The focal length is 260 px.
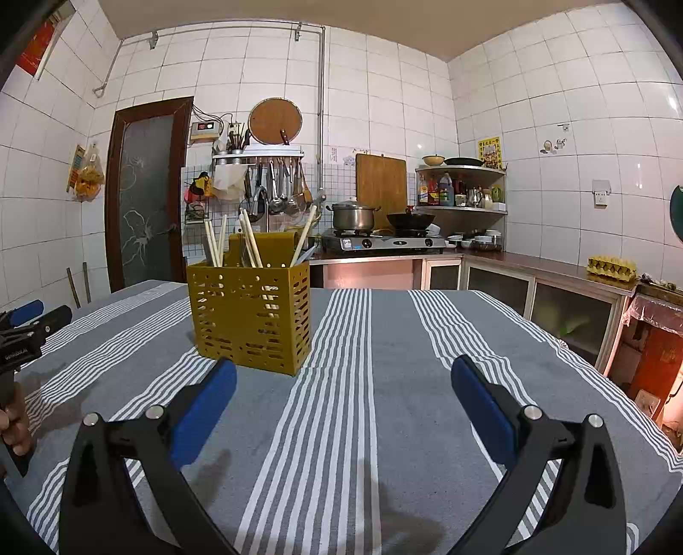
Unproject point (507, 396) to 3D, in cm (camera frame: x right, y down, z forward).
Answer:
(5.5, 3.9, 6.9)

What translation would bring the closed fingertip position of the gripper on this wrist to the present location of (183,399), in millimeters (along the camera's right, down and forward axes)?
(-54, 3, -60)

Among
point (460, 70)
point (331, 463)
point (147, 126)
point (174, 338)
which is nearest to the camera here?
point (331, 463)

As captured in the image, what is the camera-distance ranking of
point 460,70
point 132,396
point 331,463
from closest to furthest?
point 331,463
point 132,396
point 460,70

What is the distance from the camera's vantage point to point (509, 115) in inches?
57.50

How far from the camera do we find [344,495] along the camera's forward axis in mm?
135

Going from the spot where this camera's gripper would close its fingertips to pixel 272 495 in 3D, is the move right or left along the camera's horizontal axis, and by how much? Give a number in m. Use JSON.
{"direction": "left", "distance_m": 0.049}

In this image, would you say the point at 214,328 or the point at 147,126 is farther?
the point at 147,126

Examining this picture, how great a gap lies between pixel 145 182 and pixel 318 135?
48.98 inches

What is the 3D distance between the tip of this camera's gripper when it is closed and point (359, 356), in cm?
21.7

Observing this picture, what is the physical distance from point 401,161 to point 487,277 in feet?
3.67

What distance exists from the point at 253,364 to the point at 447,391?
0.755 ft

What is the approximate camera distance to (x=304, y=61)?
4.773ft

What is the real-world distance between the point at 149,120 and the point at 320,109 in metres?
1.25

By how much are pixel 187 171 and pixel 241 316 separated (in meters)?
1.58

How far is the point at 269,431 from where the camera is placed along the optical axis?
198 mm

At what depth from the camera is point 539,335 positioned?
0.33m

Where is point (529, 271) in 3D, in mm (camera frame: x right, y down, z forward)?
(952, -48, 1083)

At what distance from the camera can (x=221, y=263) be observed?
357 mm

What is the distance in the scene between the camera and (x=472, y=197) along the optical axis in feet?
5.66

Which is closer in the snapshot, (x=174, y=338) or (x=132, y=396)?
(x=132, y=396)

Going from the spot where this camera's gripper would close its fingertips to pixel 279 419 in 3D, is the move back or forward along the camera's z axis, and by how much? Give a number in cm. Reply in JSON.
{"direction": "forward", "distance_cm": 8.5}

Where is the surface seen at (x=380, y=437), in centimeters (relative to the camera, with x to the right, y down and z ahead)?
(3.3, 13.3, 19.3)

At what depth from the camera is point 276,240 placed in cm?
34.6

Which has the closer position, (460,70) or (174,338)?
(174,338)

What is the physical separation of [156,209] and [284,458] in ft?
5.86

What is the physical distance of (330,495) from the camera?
0.440 feet
